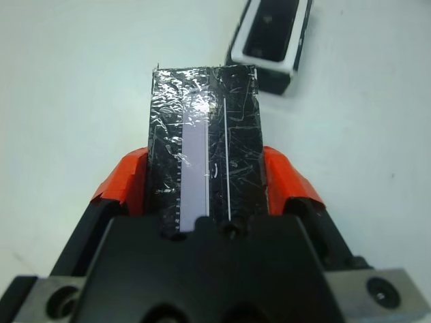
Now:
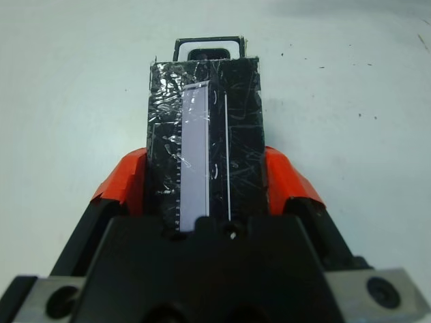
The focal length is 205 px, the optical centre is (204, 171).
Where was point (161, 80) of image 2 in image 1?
moved
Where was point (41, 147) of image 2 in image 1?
[138, 32]
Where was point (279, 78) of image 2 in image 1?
[333, 30]
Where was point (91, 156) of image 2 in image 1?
[173, 46]
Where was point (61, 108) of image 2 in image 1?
[157, 10]
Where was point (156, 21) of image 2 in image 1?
out of view
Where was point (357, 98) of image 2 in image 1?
[389, 59]
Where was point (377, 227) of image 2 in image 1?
[375, 140]
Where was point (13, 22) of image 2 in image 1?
out of view
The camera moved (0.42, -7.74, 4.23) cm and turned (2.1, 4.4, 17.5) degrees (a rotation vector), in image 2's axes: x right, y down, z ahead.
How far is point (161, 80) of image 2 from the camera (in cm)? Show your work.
Same point in image 1: it moved, so can't triangulate
Depth by eye ≈ 11.6 cm
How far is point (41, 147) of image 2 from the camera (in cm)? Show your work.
Same point in image 1: (138, 32)
Lens distortion: small
Corrected for the turn = (138, 32) rotated by (-2.1, -4.4, -17.5) degrees = (83, 67)
Disparity in y = 67 - 147 = -80 px
Pixels from centre = 67 - 171 = -104 px
Depth = (focal length · move down - pixels from centre · move ahead) / disparity = (205 · (-7.74) - (-104) · 4.23) / (-80) = (-1586.7 - (-439.92)) / (-80) = -1146.78 / (-80) = 14.3 cm
